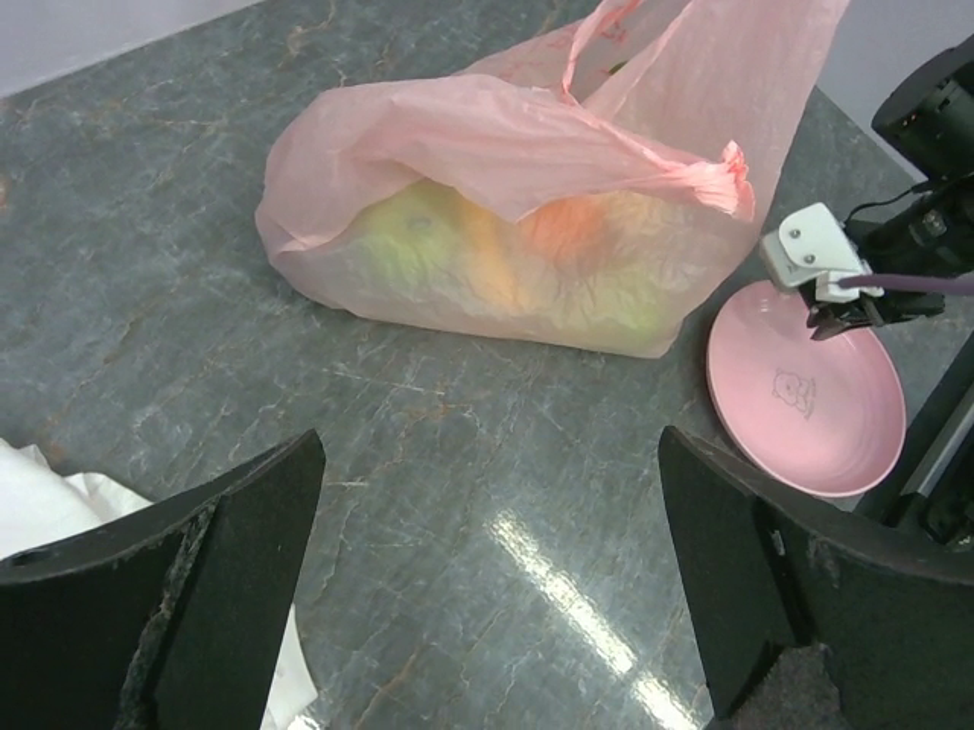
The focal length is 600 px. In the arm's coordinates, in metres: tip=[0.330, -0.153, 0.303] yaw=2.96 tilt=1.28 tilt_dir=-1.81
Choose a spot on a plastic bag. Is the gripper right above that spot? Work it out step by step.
Plastic bag: at (559, 193)
Going straight down, the gripper lands at: (408, 553)
Gap right in the image ≈ 0.049 m
Gap up in the image ≈ 0.148 m
Image right, in the arm's axes = (cos(yaw), sin(yaw)) = (cos(2.96), sin(2.96)) = (-0.984, 0.181)
Image up, in the arm's axes = (-sin(yaw), cos(yaw)) = (-0.181, -0.984)
Move = gap right · image right + gap up · image up = 0.049 · (-0.984, 0.181) + 0.148 · (-0.181, -0.984) = (-0.075, -0.137) m
Goal = tip + move = (0.330, -0.153) + (-0.075, -0.137) = (0.255, -0.290) m
Distance to move = √((-0.075)² + (-0.137)²) = 0.156 m
Lined up (within 0.02 m)? 0.156 ≥ 0.02, so no
